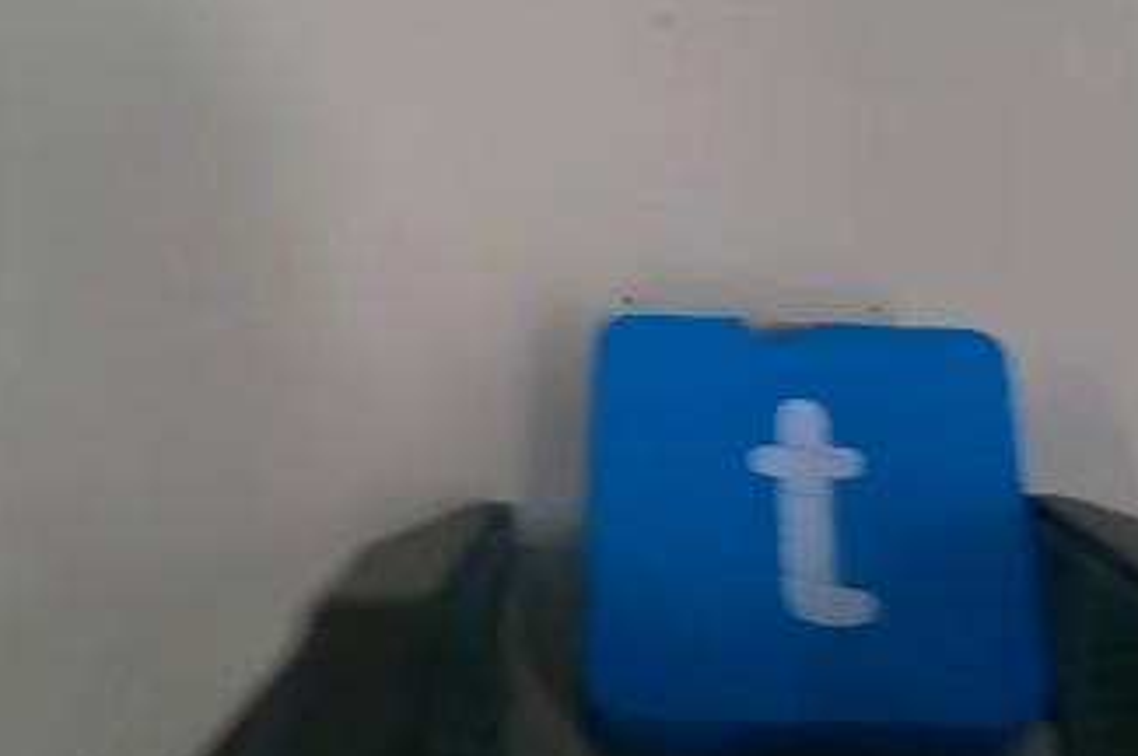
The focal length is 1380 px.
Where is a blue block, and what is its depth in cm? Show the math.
Location: (810, 582)
Endpoints: (586, 537), (1031, 537)
Size in pixels = 1031 − 586 = 445 px
Real size ≈ 3.2 cm
Depth = focal length × real size / size in pixels = 1380 × 3.2 / 445 = 9.9 cm
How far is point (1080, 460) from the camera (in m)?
0.11
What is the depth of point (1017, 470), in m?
0.10
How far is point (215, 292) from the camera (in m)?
0.12
